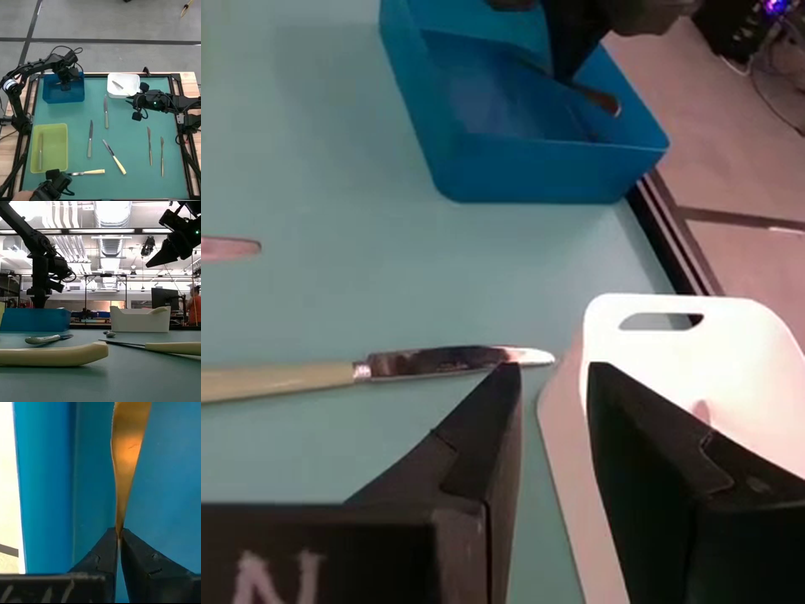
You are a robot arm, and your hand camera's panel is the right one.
The approach-axis offset between the TCP and the pale-handled knife at pixel (342,373) is 15.7 centimeters.
For alignment with the pale-handled knife at pixel (342,373), the direction of travel is left.
